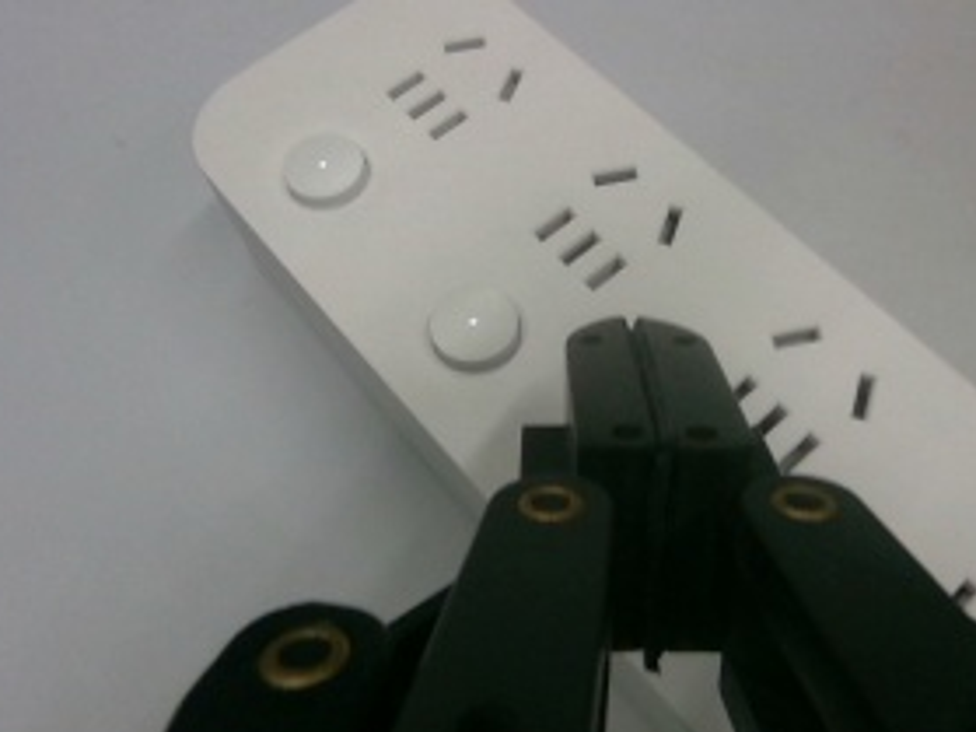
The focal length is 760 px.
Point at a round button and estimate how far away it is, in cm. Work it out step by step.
Pixel: (477, 316)
Edge pixels: (428, 329), (519, 329)
Span in the image = 519 - 428 = 91 px
Physical span ≈ 1.5 cm
Distance from the camera = focal length × physical span / span in the image = 760 × 1.5 / 91 = 12.5 cm
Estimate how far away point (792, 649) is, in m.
0.063
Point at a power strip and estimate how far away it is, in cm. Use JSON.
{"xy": [460, 194], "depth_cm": 13.4}
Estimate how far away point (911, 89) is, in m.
0.180
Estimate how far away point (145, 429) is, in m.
0.151
